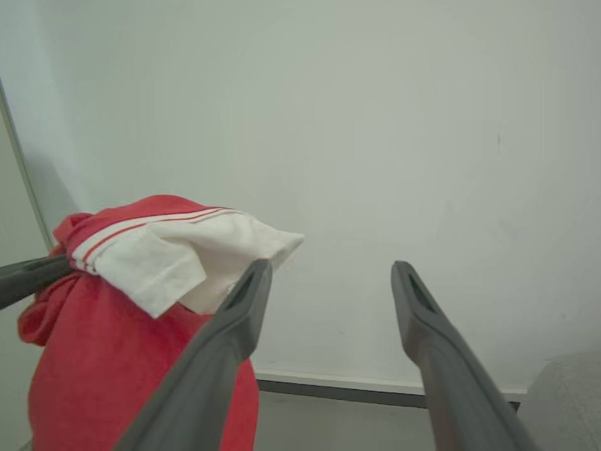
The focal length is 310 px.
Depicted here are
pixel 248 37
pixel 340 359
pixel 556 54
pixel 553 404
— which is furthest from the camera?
pixel 340 359

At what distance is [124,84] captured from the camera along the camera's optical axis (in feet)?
2.454

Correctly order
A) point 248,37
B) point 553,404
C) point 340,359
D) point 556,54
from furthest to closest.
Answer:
point 340,359, point 248,37, point 556,54, point 553,404

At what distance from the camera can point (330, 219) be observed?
2.120ft

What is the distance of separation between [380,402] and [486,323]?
1.086 ft

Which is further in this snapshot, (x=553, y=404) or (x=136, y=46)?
(x=136, y=46)

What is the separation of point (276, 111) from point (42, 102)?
25.98 inches

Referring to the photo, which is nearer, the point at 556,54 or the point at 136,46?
the point at 556,54

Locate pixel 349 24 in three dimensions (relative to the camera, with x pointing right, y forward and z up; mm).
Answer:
(84, 542, 347)

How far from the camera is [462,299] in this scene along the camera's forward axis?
0.583m

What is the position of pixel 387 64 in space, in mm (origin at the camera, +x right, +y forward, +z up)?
(150, 536, 281)

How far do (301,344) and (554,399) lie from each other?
0.557 m

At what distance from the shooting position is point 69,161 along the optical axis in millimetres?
878

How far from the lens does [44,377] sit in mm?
165

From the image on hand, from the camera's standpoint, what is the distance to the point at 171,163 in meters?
0.759

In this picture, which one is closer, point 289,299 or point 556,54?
point 556,54

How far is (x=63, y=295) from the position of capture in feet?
0.600

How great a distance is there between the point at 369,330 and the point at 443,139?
17.19 inches

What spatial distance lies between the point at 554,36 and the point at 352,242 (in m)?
0.482

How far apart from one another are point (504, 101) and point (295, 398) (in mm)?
815

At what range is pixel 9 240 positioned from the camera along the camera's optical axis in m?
0.719

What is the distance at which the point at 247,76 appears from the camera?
63.6 cm

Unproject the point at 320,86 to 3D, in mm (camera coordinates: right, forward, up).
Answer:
(37, 588, 259)
